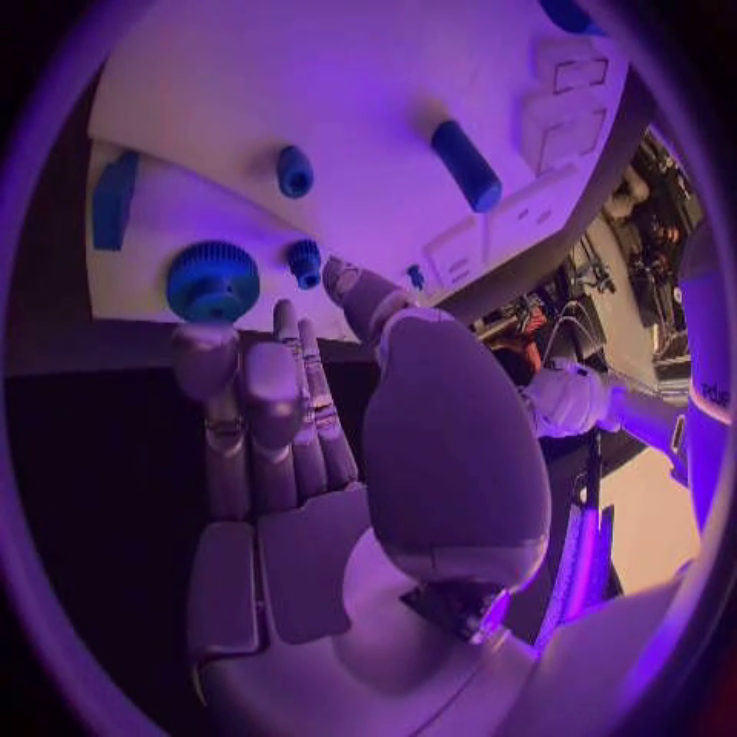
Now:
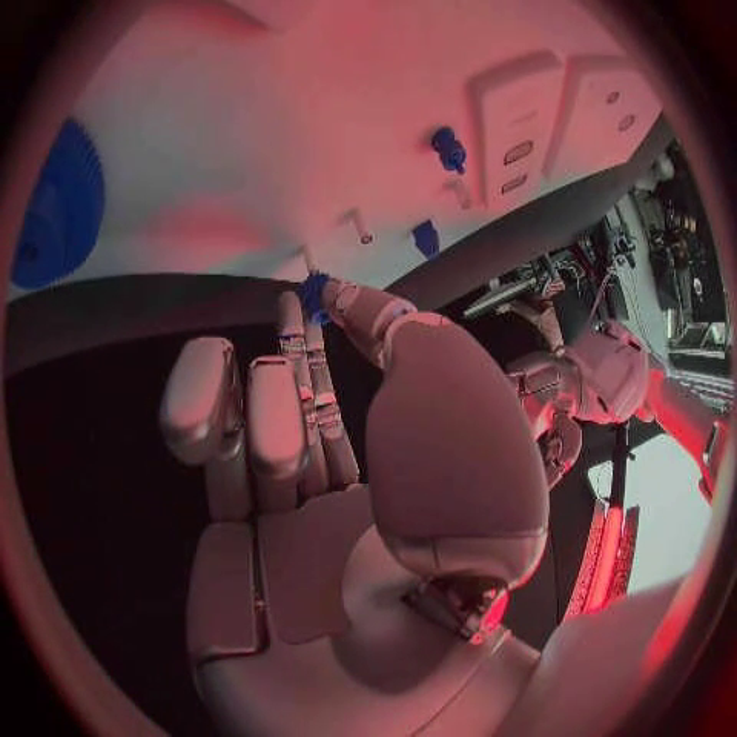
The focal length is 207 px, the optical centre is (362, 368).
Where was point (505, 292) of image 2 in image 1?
[490, 331]
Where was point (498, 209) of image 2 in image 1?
[456, 287]
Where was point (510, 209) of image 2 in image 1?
[466, 285]
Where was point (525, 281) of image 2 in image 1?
[507, 320]
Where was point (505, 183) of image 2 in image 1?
[455, 278]
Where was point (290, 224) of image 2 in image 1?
[329, 314]
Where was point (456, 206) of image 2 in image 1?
[425, 292]
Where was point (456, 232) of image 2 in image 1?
[428, 304]
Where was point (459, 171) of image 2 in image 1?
[420, 289]
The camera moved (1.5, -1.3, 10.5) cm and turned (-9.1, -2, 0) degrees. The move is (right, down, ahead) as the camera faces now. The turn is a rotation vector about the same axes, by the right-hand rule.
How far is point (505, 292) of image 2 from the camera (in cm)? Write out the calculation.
In image 1: (490, 331)
Lens distortion: too large to triangulate
Estimated depth: about 128.4 cm
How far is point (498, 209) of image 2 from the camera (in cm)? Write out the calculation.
In image 1: (456, 287)
Lens distortion: too large to triangulate
Estimated depth: about 16.4 cm
